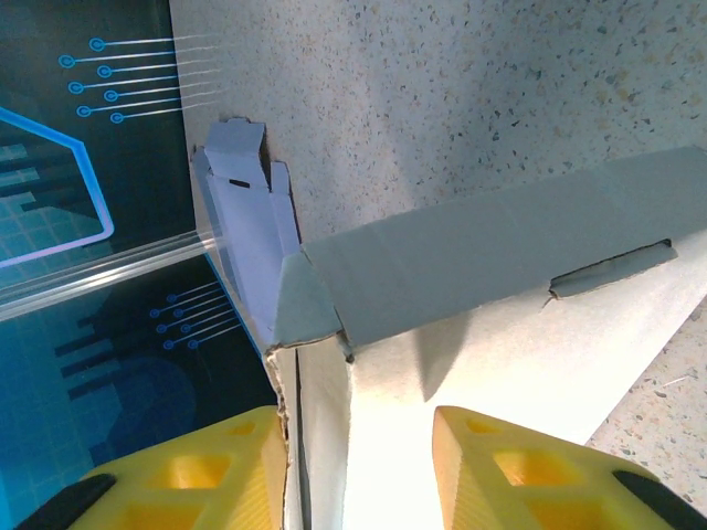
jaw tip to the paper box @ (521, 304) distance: 0.043 m
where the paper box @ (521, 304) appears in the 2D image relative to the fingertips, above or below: above
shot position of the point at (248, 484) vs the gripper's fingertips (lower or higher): lower
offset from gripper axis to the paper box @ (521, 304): right 0.032 m / up 0.028 m
